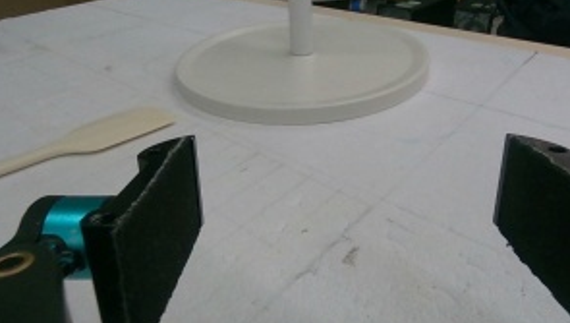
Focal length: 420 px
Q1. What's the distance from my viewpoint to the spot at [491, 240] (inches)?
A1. About 6.8 inches

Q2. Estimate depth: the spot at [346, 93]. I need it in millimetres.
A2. About 275 millimetres

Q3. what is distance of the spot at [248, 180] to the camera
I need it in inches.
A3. About 8.7 inches

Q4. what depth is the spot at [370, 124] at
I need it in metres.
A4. About 0.262 metres

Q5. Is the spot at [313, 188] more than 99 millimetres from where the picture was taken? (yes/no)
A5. Yes

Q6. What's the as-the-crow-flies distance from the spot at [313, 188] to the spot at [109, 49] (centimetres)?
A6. About 31.7 centimetres

